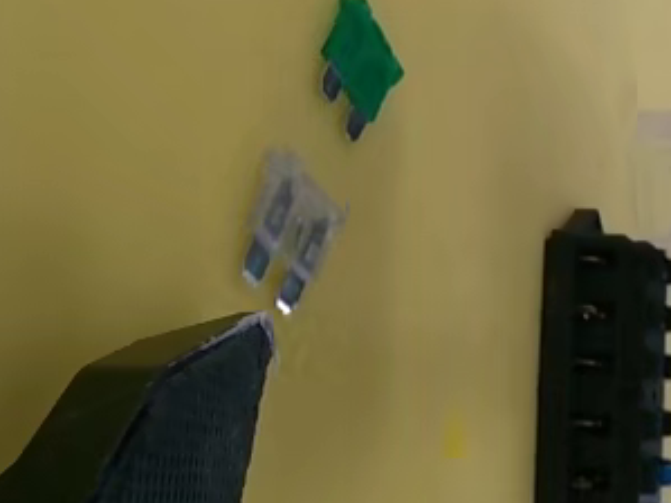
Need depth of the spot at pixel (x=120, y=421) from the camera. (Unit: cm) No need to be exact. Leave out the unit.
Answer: 7
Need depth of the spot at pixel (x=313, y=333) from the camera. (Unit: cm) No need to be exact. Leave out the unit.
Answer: 14
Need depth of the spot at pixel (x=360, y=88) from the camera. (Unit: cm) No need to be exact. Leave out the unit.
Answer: 15
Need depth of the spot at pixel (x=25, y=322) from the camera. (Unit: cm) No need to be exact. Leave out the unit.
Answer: 9
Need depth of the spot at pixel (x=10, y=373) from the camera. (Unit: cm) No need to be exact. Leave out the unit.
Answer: 9
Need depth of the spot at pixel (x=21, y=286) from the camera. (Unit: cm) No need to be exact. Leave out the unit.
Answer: 9
